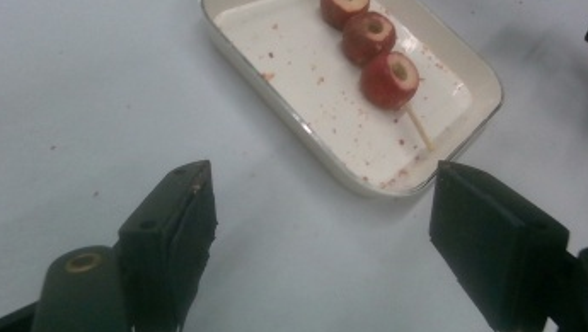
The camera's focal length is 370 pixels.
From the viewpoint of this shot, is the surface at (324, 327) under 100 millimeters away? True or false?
false
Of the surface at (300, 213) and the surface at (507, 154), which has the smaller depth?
the surface at (300, 213)
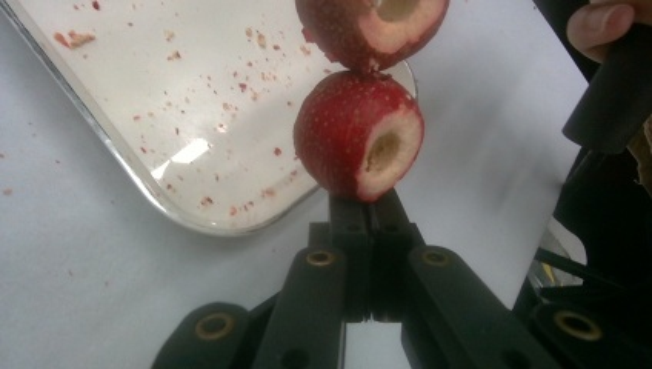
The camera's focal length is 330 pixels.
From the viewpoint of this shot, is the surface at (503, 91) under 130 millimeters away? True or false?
false
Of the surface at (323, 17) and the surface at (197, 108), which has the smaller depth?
the surface at (323, 17)
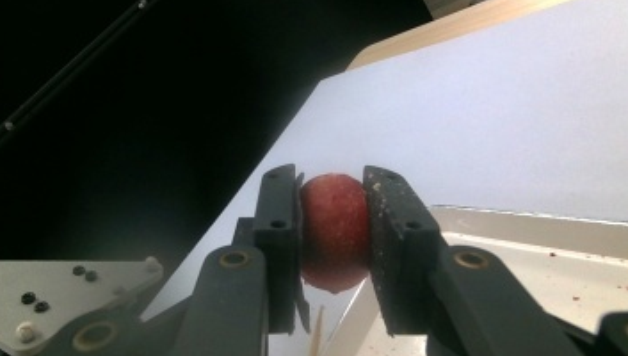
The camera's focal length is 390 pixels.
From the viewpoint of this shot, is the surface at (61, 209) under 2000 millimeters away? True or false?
true
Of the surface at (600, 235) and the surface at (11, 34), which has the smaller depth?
the surface at (600, 235)
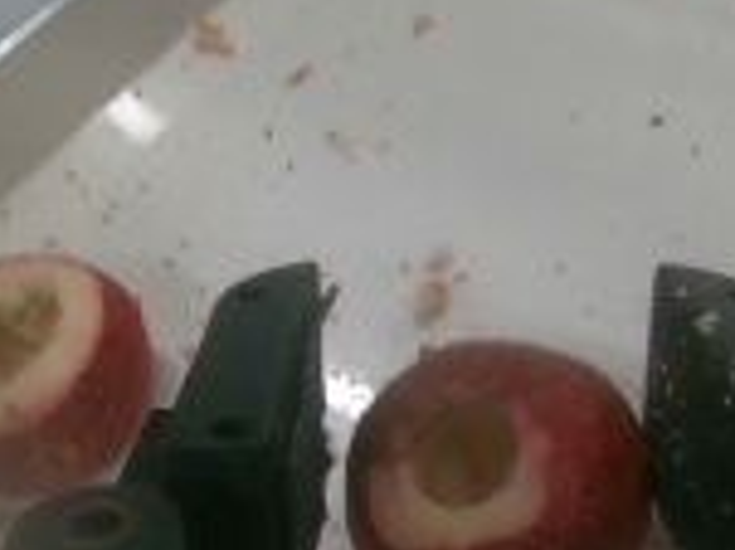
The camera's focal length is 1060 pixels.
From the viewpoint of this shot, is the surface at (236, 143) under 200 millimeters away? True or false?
true
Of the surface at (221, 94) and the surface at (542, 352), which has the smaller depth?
the surface at (542, 352)
